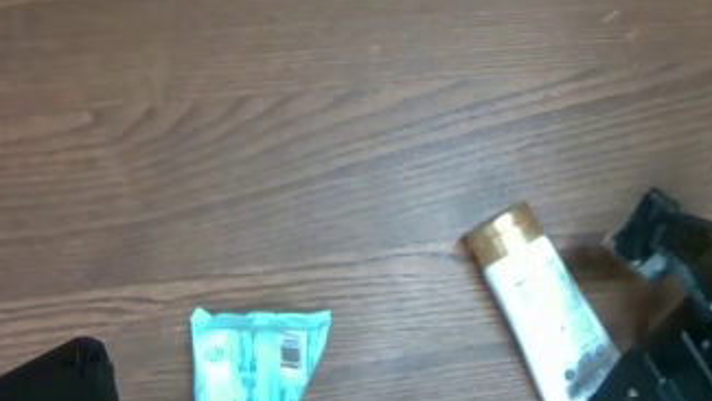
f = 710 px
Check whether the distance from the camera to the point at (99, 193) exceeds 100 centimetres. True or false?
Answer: false
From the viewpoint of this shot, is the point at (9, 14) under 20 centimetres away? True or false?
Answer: false
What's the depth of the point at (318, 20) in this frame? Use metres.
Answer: ~0.541 metres
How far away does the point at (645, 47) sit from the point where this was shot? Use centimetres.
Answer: ~54.1 centimetres
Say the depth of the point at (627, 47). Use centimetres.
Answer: ~54.1 centimetres
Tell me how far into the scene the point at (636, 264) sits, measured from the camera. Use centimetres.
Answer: ~39.9 centimetres
